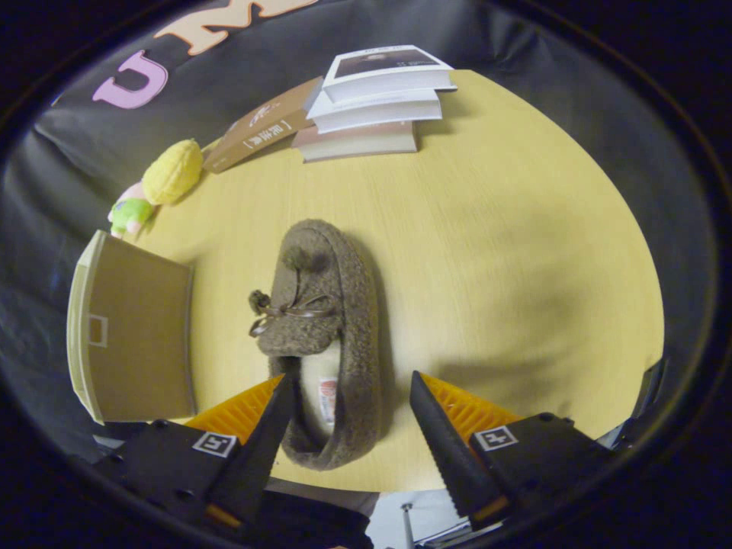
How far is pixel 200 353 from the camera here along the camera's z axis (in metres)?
0.272

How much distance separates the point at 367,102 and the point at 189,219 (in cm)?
39.7

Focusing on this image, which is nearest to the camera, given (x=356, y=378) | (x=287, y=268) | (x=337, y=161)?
(x=356, y=378)

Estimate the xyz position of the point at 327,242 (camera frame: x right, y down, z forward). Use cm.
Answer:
(-3.0, -2.9, 19.5)

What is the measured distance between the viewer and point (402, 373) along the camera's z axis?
0.635 ft

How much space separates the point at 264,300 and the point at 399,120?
286 millimetres

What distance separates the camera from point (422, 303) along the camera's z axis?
0.211 m

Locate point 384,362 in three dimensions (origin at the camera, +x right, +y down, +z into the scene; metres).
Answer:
(0.017, 0.086, 0.202)

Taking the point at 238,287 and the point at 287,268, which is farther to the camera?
the point at 238,287

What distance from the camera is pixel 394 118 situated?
25.8cm

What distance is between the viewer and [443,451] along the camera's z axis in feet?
0.238

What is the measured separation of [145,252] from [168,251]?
0.536 ft

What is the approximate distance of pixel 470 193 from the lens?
0.785 ft

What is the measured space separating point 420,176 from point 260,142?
0.915 ft

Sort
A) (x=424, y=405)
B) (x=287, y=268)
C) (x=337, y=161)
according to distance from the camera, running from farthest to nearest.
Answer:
(x=337, y=161) > (x=287, y=268) > (x=424, y=405)

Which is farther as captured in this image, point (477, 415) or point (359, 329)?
point (359, 329)

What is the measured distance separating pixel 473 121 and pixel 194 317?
0.534 m

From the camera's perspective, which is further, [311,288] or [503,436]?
[311,288]

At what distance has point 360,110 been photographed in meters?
0.251

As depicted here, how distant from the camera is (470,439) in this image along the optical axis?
0.216 feet

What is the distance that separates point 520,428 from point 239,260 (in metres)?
0.339

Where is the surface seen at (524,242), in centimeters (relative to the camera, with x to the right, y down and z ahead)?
(15.1, -3.6, 20.3)

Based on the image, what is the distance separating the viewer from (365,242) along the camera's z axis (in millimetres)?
251
